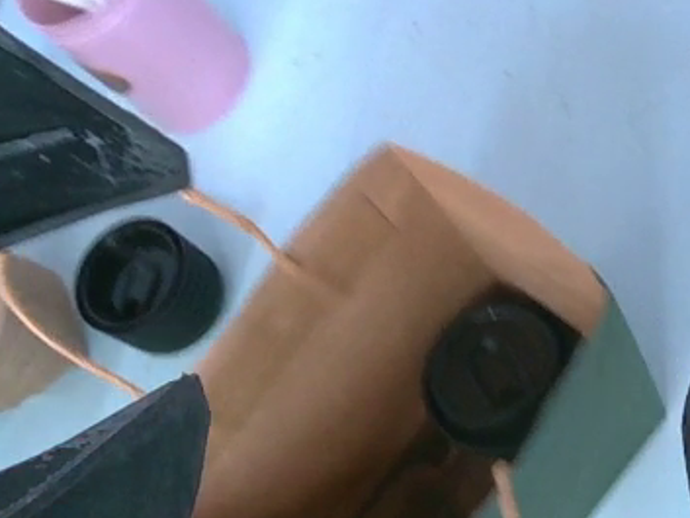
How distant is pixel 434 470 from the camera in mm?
517

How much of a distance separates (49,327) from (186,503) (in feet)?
1.760

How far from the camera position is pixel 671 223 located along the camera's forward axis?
0.550 m

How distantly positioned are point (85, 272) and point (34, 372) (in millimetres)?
82

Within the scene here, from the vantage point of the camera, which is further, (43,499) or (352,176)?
(352,176)

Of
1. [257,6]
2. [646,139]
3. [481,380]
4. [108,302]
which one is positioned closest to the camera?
[481,380]

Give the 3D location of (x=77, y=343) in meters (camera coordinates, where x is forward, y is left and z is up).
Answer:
(0.675, 0.203, -0.066)

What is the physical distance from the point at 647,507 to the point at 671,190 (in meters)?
0.213

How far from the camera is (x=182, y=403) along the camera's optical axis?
0.139 meters

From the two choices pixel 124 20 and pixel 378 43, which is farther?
pixel 378 43

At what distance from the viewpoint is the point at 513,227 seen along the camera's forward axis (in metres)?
0.327

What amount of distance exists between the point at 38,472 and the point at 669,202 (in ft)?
1.720

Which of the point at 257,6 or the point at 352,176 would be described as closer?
the point at 352,176

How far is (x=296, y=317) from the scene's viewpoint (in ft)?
1.177

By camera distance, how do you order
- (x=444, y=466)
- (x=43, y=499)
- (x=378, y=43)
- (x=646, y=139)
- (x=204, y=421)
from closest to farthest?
(x=43, y=499)
(x=204, y=421)
(x=444, y=466)
(x=646, y=139)
(x=378, y=43)

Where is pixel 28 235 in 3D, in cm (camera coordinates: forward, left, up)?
(23.5, 8.3, 0.6)

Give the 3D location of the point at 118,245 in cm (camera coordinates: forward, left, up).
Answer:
(64.6, 16.3, 0.9)

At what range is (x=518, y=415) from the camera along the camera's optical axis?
1.342 feet

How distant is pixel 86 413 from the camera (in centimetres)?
68.9

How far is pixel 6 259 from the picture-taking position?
63.1 centimetres

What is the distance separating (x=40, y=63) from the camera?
22.4 cm

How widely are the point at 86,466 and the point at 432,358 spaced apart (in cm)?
35.4
